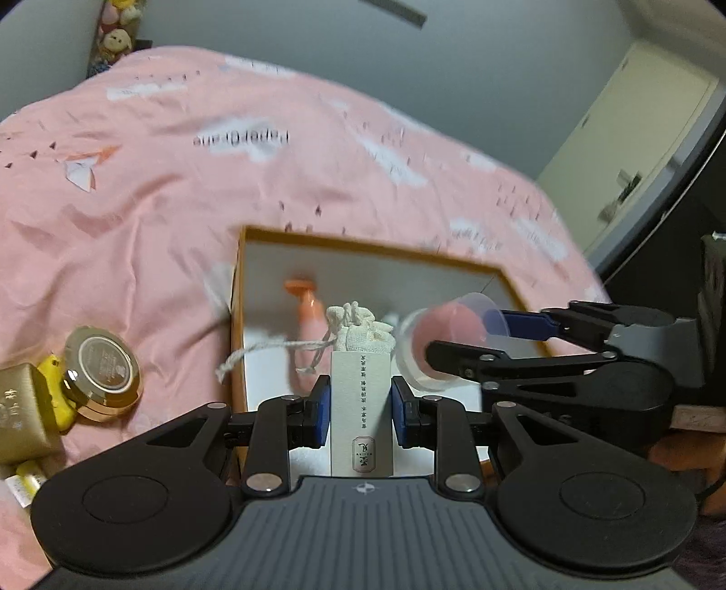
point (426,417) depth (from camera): 11 centimetres
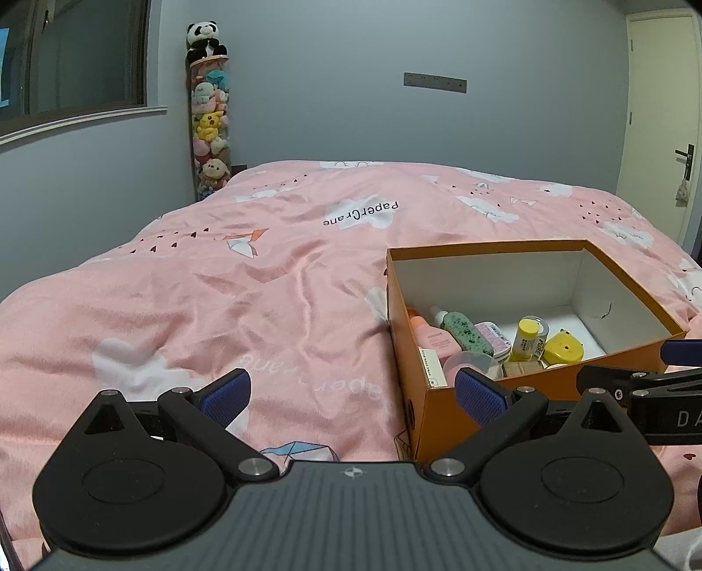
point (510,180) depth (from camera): 125 centimetres
